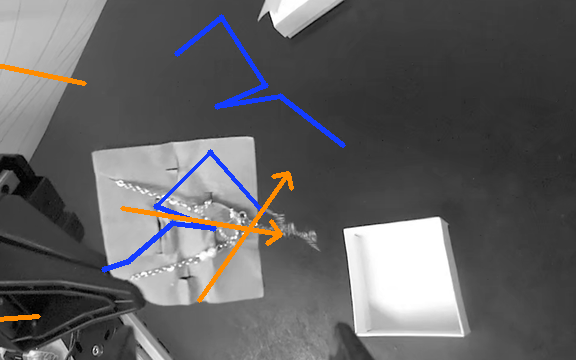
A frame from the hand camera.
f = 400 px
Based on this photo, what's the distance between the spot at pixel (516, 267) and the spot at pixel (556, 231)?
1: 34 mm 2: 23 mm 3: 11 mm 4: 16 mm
1
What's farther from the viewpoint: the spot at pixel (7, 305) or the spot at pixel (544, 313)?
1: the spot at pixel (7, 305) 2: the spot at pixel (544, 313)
2
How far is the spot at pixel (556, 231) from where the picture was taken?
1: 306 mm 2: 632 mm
1
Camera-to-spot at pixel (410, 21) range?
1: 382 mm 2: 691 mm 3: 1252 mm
1
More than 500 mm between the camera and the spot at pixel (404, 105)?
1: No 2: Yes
1
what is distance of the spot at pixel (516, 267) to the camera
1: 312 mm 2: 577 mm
1
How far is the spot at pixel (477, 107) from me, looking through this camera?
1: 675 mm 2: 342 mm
2
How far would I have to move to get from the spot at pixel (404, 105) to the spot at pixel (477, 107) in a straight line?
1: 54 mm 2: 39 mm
1
